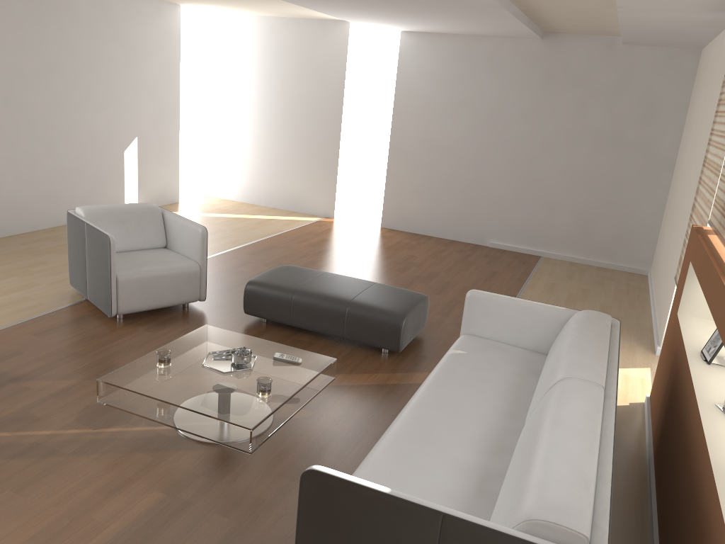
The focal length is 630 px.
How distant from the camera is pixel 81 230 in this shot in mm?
4698

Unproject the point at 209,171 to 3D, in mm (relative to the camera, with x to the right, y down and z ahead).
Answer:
(-2284, -1500, 9400)

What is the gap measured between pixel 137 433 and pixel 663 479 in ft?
8.42

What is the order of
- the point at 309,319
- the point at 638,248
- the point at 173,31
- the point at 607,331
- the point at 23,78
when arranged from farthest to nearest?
1. the point at 173,31
2. the point at 638,248
3. the point at 23,78
4. the point at 309,319
5. the point at 607,331

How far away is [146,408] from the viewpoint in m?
3.12

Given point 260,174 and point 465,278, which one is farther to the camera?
point 260,174

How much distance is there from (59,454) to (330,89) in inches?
252

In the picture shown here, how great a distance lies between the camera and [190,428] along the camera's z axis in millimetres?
2976

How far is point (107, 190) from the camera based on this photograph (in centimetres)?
759

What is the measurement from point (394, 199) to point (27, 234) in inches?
172

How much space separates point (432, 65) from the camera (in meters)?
7.78

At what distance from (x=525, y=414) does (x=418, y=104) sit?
5.67 m

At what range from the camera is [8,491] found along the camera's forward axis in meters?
2.70

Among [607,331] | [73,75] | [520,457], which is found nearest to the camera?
[520,457]

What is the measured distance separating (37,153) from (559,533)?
656cm

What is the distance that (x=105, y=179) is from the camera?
24.7 feet

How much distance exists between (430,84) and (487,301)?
4709 mm

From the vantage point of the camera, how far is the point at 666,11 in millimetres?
4453

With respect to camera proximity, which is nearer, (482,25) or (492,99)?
(482,25)

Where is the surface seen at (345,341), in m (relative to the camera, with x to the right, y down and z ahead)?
(-0.13, 0.51, 4.62)

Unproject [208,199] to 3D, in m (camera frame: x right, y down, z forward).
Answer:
(-2.27, -1.07, 9.27)

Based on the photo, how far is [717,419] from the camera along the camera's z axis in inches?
93.0

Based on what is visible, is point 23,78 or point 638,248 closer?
point 23,78
